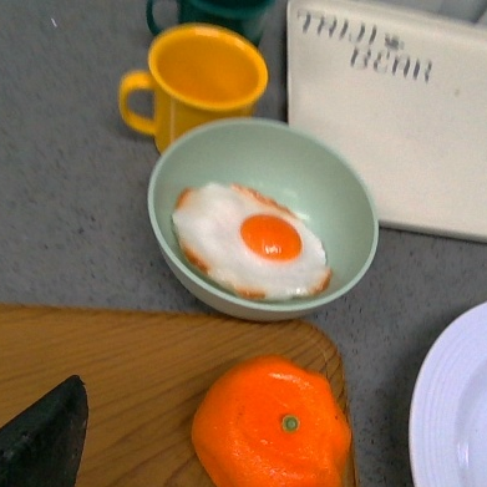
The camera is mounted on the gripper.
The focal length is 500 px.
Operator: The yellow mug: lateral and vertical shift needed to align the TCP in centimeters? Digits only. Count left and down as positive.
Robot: (+3.7, -3.4)
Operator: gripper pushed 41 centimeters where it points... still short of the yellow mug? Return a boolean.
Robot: False
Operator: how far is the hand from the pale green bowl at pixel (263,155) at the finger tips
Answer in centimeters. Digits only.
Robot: 24.8
